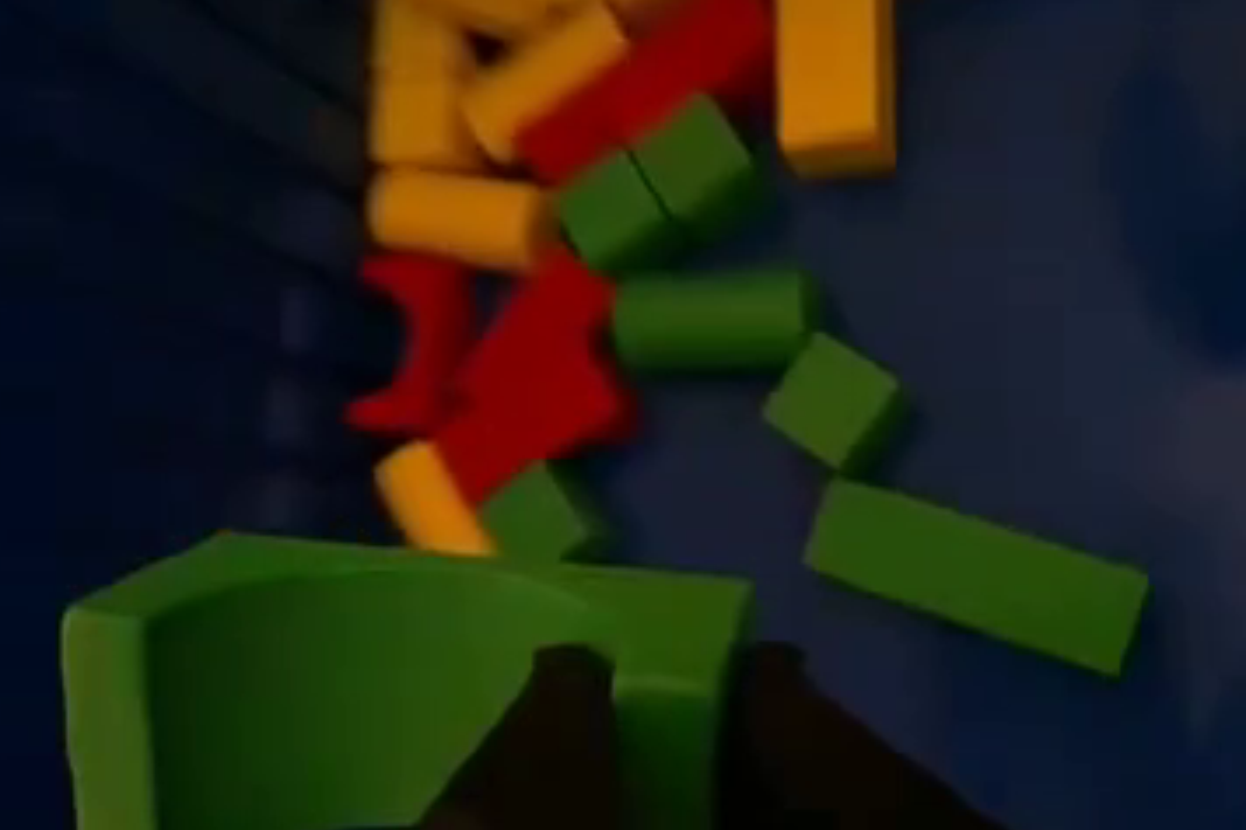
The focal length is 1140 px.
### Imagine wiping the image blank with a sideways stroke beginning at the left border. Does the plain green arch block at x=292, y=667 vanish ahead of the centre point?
yes

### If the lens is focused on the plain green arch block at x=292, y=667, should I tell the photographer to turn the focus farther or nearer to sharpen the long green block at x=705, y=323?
farther

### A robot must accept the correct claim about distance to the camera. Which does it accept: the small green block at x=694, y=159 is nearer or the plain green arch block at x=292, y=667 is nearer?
the plain green arch block is nearer

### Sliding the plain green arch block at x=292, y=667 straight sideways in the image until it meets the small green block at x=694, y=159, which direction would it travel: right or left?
right

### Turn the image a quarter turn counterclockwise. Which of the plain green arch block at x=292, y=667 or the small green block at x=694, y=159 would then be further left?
the small green block

